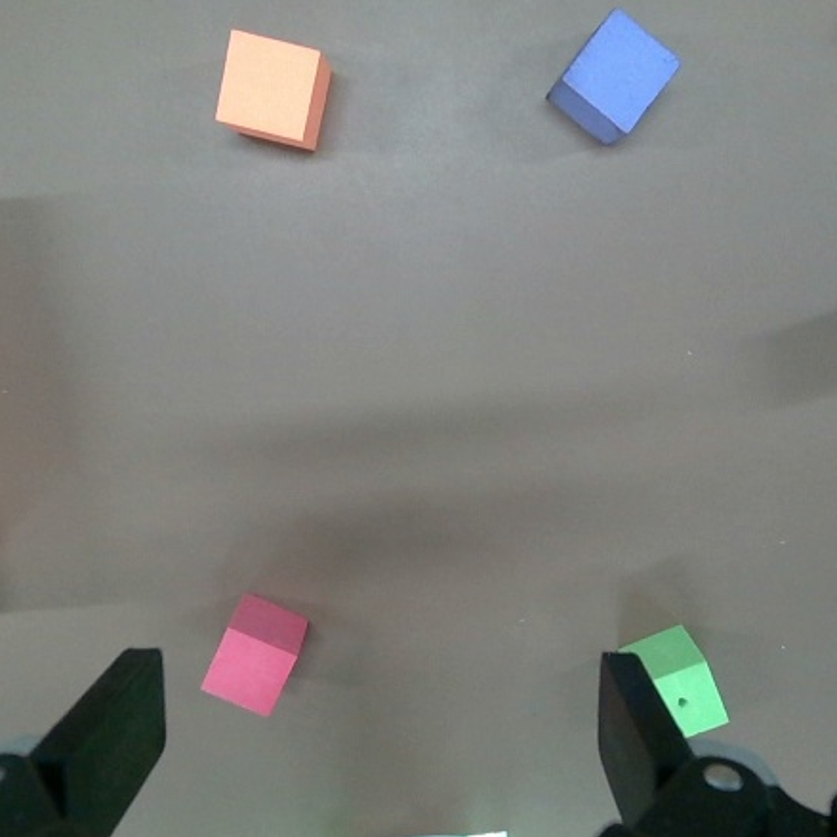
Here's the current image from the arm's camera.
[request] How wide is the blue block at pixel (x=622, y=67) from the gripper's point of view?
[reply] The blue block at pixel (x=622, y=67) is roughly 74 mm across.
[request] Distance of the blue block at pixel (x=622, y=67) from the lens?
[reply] The z-distance from the camera to the blue block at pixel (x=622, y=67) is 489 mm.
